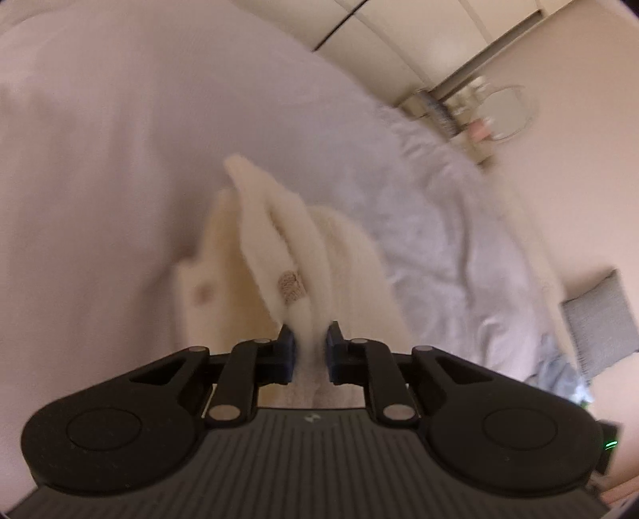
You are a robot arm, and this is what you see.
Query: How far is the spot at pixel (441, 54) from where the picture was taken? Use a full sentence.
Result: The depth of the spot at pixel (441, 54) is 145.9cm.
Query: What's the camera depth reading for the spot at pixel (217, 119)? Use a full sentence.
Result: The estimated depth of the spot at pixel (217, 119) from the camera is 28.6cm.
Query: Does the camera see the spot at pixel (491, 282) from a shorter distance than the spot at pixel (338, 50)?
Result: Yep.
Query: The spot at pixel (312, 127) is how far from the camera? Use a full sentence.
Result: By my estimate, the spot at pixel (312, 127) is 44.1cm from the camera.
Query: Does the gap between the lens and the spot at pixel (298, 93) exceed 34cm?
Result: Yep.
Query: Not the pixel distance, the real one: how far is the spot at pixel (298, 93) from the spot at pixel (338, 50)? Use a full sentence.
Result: The segment joining the spot at pixel (298, 93) and the spot at pixel (338, 50) has a length of 140.6cm.
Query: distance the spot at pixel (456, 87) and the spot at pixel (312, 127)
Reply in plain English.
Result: Straight-line distance, the spot at pixel (456, 87) to the spot at pixel (312, 127): 166.6cm.
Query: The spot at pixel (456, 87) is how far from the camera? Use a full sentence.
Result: The spot at pixel (456, 87) lies at roughly 151.4cm from the camera.
